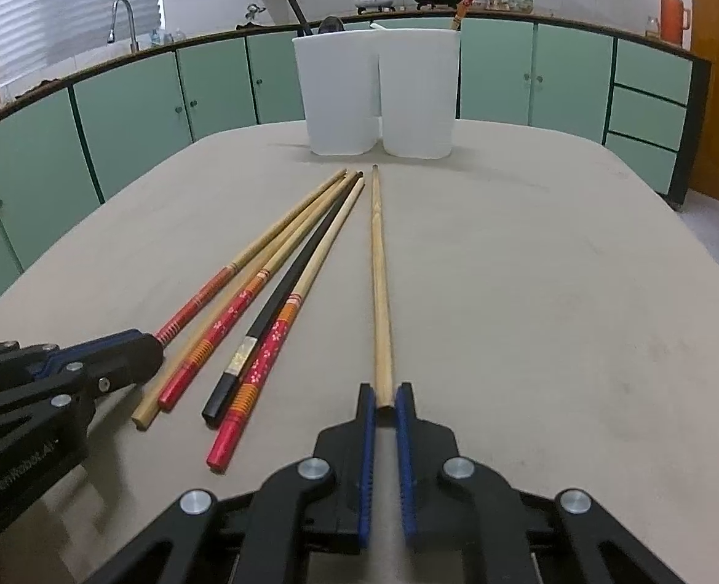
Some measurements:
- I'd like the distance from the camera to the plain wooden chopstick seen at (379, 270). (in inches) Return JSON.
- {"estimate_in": 7.3}
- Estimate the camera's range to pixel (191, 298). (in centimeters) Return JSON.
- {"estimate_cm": 18.4}
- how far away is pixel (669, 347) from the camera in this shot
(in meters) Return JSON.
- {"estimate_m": 0.130}
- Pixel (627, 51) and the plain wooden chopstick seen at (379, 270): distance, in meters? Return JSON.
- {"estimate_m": 1.742}
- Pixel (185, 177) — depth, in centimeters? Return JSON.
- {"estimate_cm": 36.6}
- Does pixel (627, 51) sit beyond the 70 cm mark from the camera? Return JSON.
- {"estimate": true}
